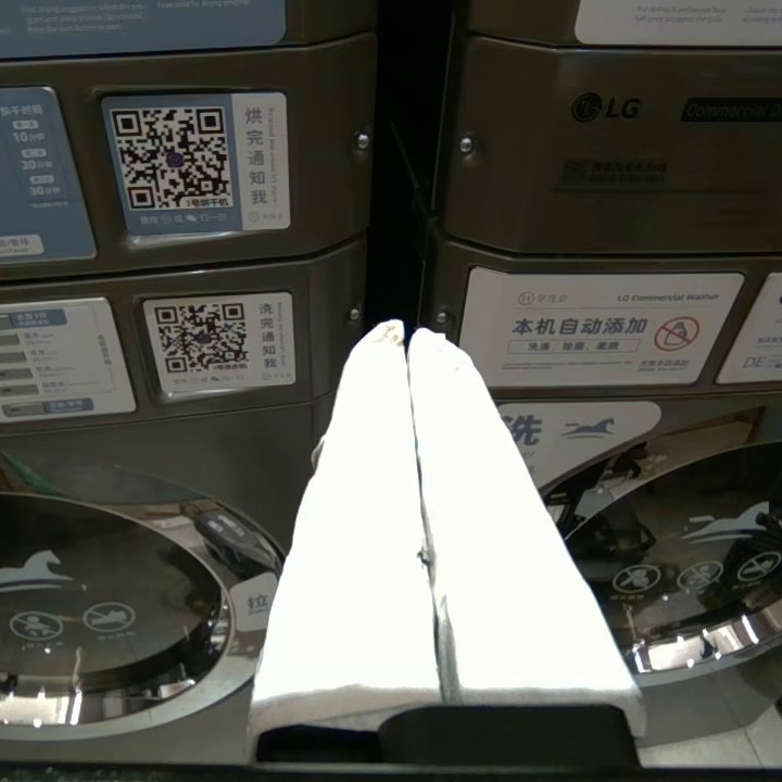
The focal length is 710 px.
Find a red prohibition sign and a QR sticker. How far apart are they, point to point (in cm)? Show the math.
Red prohibition sign: at (680, 332), depth ≈ 53.6 cm
QR sticker: at (173, 139), depth ≈ 40.4 cm
Difference across the image ≈ 36.8 cm
Depth difference = 53.6 - 40.4 = 13.2 cm
Straight-line distance = √(difference across the image² + depth difference²) = √(36.8² + 13.2²) = 39.1 cm
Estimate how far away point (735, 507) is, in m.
0.743
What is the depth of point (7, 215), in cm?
41.7
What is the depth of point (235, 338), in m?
0.514
